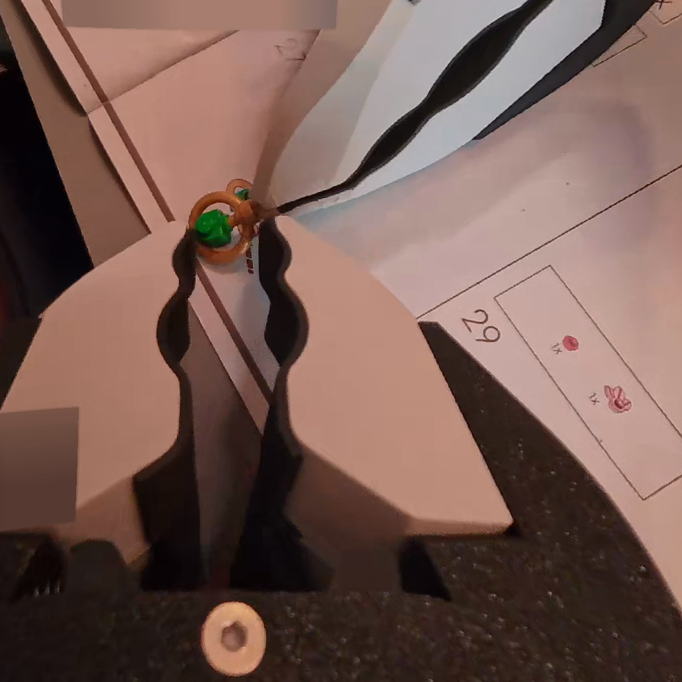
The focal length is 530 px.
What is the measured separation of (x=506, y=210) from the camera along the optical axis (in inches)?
5.96

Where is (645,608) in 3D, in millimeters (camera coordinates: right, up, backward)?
(30, -27, -67)

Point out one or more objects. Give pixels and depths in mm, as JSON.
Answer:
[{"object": "instruction booklet", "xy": [633, 253], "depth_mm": 153}]

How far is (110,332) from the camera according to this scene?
3.34 inches

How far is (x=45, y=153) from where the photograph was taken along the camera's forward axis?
0.198 m

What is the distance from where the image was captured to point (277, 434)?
0.249 feet

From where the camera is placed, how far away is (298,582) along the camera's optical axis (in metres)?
0.133

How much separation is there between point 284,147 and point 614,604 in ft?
0.310

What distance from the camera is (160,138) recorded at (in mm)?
144

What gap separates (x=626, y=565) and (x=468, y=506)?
0.65 inches

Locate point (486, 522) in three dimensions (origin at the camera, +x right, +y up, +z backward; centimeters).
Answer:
(1.6, -2.1, -7.1)

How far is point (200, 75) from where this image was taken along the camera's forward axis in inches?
5.80

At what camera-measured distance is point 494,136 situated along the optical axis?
6.04 inches
